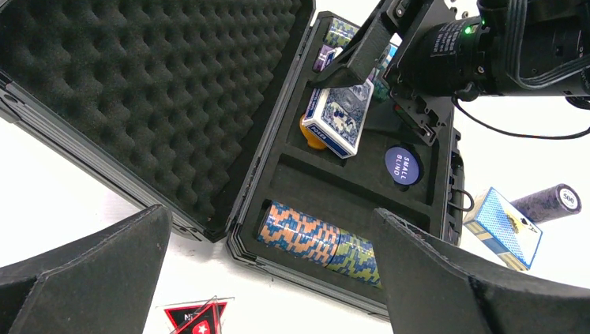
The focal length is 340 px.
<question>Depth-wise, which is further back, point <219, 163> or point <479, 28>?
1) point <219, 163> 2) point <479, 28></question>
<answer>1)</answer>
<question>Estimate depth: point <301, 310>.
1) 342 cm 2) 158 cm 3) 73 cm 4) 34 cm</question>
<answer>4)</answer>
<question>Estimate depth: point <427, 294>.
1) 22 cm 2) 14 cm 3) 6 cm 4) 9 cm</question>
<answer>4)</answer>
<question>When you look at this picture and think about how far things are from the camera, which would you say is nearer, point <254, 160> or point <496, 1>?
1) point <496, 1> 2) point <254, 160></question>
<answer>1)</answer>
